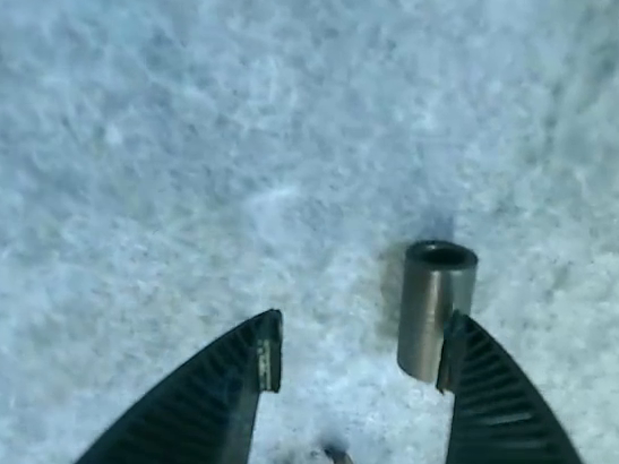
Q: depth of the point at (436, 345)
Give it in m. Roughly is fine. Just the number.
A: 0.13
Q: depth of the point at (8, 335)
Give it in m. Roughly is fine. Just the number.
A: 0.13
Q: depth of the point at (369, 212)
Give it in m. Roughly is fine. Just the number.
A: 0.13
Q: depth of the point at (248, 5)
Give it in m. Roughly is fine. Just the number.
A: 0.11
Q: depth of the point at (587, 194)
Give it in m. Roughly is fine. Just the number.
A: 0.13
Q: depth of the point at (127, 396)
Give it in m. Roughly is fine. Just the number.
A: 0.14
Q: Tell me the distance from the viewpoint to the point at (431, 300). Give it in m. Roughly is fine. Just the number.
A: 0.12
